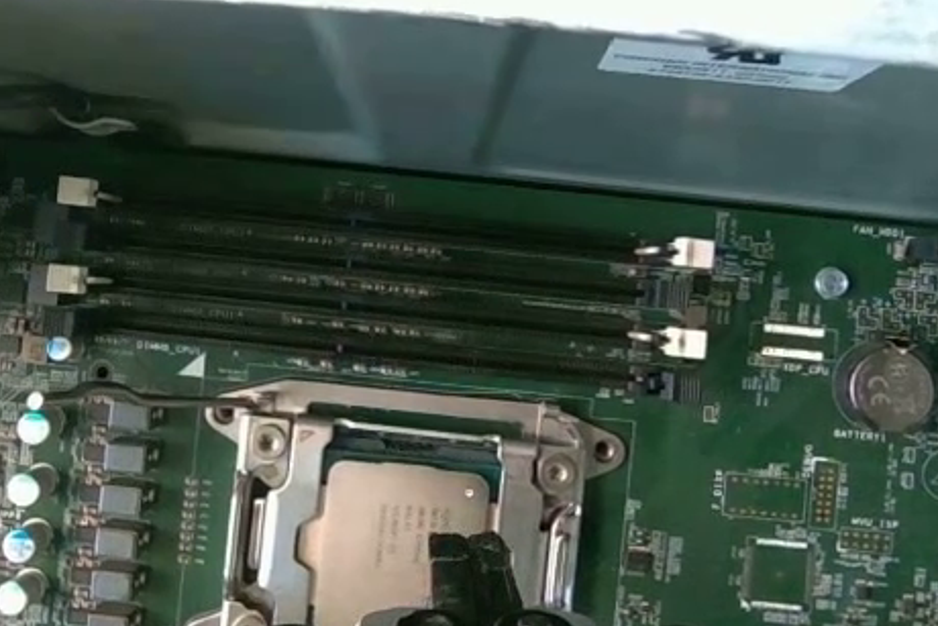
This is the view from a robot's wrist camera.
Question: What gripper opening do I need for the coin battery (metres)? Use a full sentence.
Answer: A grasp on the coin battery requires a jaw opening of about 0.023 meters.

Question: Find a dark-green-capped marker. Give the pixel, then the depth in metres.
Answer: I'd need a view that shows the dark-green-capped marker, and this one doesn't.

